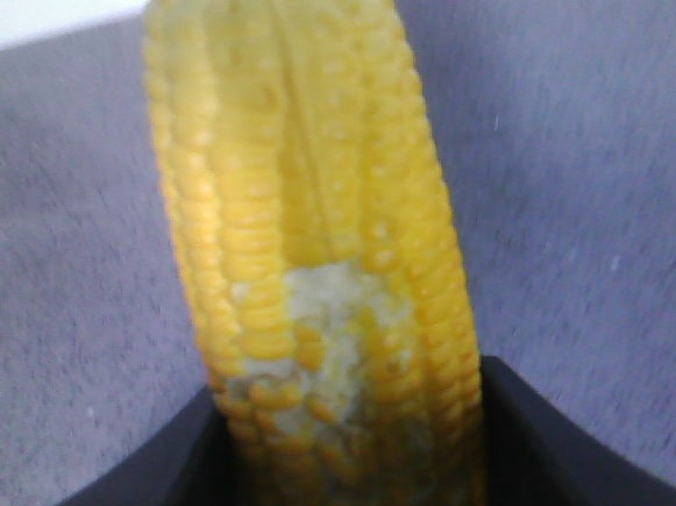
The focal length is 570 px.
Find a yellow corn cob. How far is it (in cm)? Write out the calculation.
Pixel: (306, 191)
Edge pixels: (190, 305), (458, 249)
Size in pixels = √((458 - 190)² + (305 - 249)²) = 274 px
Physical size ≈ 4.4 cm
Depth = focal length × physical size / size in pixels = 570 × 4.4 / 274 = 9.2 cm
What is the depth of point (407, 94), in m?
0.089
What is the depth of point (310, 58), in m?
0.083
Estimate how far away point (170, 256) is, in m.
0.390
